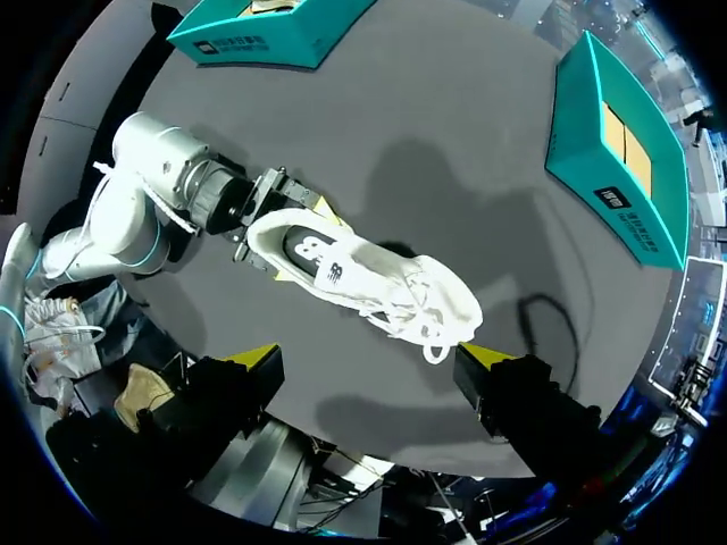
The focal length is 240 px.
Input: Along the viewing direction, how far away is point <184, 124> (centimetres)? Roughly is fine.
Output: approximately 34 centimetres
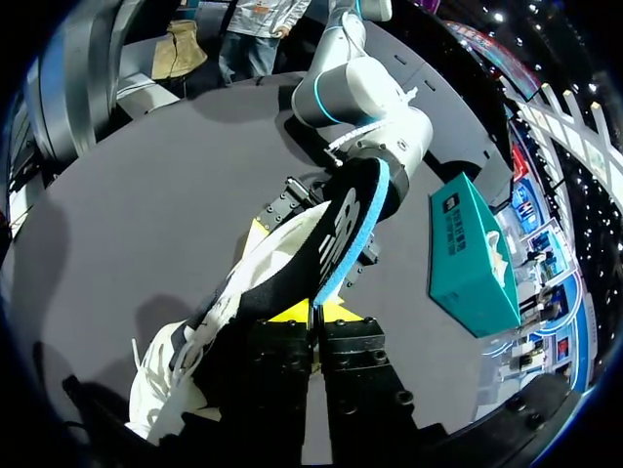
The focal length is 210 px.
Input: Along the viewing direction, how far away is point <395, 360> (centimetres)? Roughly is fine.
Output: approximately 25 centimetres
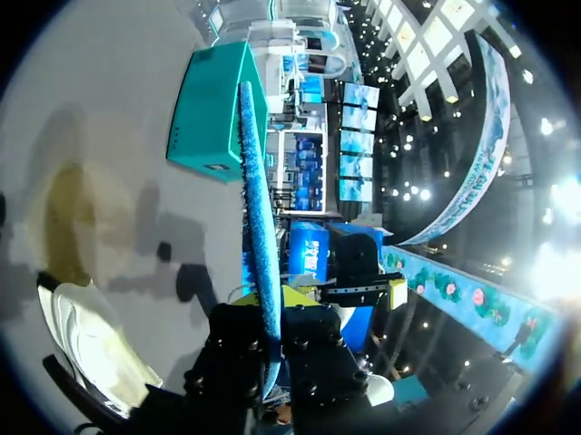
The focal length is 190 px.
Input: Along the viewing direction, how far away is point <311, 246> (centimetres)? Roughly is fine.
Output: approximately 246 centimetres
